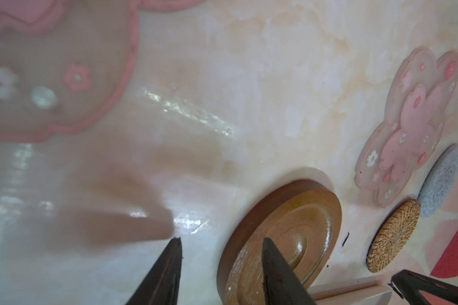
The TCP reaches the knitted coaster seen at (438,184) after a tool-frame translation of 12.1 inches right, 3.6 inches down and 5.9 inches forward.
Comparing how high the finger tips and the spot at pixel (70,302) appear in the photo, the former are higher.
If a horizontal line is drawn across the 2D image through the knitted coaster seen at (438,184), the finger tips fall below it.
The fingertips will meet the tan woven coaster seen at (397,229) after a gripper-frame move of 9.1 inches right, 5.1 inches down and 4.4 inches forward.
